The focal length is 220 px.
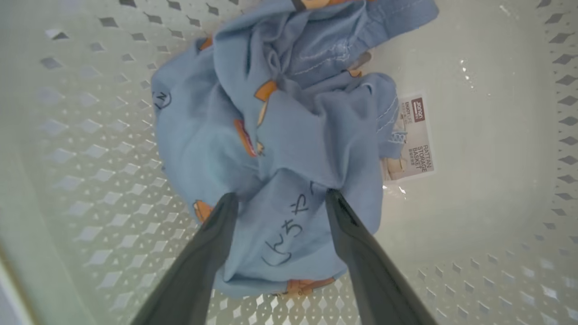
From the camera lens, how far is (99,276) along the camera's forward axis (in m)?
0.108

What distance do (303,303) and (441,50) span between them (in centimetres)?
21.6

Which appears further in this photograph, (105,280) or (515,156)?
(515,156)

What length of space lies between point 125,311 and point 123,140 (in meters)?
0.092

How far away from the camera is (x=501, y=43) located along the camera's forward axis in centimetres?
14.8

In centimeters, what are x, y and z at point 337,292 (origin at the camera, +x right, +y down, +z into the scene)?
(4.0, 10.9, 18.0)

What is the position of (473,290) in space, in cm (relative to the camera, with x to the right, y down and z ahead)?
(12.5, 8.9, 14.5)

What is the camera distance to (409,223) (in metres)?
0.181

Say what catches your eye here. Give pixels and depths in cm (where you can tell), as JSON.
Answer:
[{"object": "clothes", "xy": [280, 126]}, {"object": "paper label", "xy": [413, 135], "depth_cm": 17.2}, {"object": "basket", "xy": [68, 135], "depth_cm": 10.1}]

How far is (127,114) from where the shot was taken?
4.97 inches

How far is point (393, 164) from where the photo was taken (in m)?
0.178

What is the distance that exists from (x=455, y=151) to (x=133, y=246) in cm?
22.6

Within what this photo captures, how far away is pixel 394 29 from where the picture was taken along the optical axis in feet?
0.442

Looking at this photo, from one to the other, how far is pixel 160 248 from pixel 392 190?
0.173 metres

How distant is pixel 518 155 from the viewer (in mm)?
156

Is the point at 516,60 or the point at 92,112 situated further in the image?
the point at 516,60

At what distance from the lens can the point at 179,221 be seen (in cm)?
15.4
